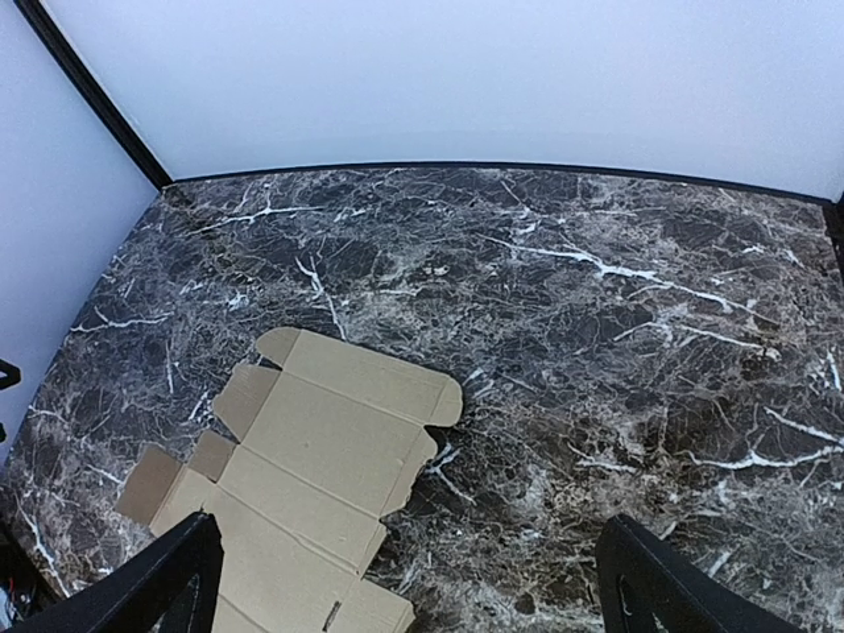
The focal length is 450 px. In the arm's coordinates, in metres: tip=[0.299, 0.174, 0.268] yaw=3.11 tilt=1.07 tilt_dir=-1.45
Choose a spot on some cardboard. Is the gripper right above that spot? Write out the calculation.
Cardboard: pixel (332, 451)
Going straight down, the gripper lands at: (504, 573)
Gap right in the picture ≈ -0.148 m
Gap up in the picture ≈ 0.113 m
Picture right, in the arm's axes = (cos(yaw), sin(yaw)) = (cos(3.11), sin(3.11)) = (-1.000, 0.032)
Picture up, in the arm's axes = (-sin(yaw), cos(yaw)) = (-0.032, -1.000)
Move = gap right * picture right + gap up * picture up = -0.148 * (-1.000, 0.032) + 0.113 * (-0.032, -1.000) = (0.144, -0.118) m
Goal = tip + move = (0.299, 0.174) + (0.144, -0.118) = (0.443, 0.056) m
Length of the move = sqrt(0.144^2 + (-0.118)^2) = 0.186 m
Lined up (within 0.02 m)? 0.186 >= 0.02, so no
